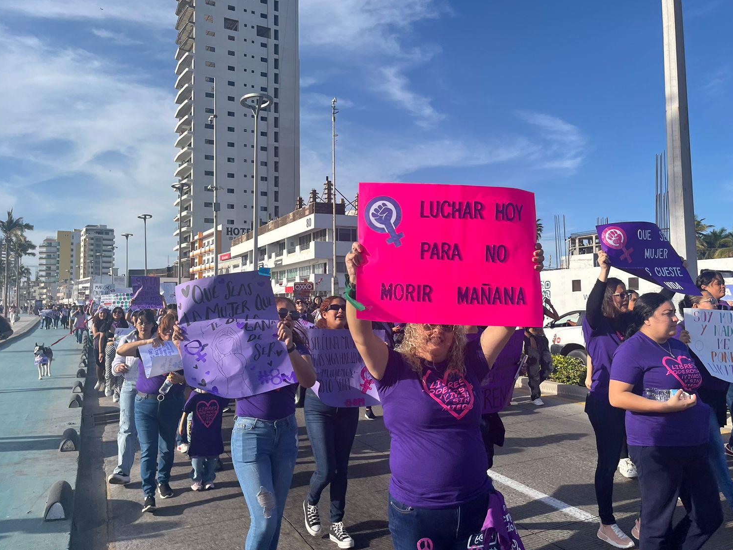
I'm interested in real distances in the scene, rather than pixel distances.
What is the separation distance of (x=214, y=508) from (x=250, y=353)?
2257 millimetres

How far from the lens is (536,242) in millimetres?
3073

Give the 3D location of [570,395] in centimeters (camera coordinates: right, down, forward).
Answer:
(398, 234, 1071)

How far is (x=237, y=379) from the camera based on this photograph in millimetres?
3942

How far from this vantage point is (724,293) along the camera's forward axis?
5.99m

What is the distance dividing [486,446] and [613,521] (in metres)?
1.10

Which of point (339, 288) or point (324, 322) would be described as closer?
point (324, 322)

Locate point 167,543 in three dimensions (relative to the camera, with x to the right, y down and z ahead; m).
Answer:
(-1.65, 2.23, 4.63)

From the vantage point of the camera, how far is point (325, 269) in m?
51.8

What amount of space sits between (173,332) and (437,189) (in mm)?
2373

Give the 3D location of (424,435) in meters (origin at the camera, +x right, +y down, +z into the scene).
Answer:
(0.27, 0.74, 2.56)

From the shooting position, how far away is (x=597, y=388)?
462 centimetres

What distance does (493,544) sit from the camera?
241cm

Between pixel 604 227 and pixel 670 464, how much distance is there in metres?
2.94

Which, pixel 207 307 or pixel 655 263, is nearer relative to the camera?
pixel 207 307

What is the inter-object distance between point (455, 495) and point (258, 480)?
61.5 inches

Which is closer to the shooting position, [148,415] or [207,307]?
[207,307]

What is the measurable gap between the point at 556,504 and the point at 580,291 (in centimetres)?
2486

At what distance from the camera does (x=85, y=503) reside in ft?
18.7

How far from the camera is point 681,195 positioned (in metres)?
9.82

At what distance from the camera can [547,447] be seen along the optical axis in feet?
23.3

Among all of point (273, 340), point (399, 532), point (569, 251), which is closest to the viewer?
point (399, 532)

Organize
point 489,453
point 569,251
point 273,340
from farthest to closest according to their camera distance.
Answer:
1. point 569,251
2. point 489,453
3. point 273,340
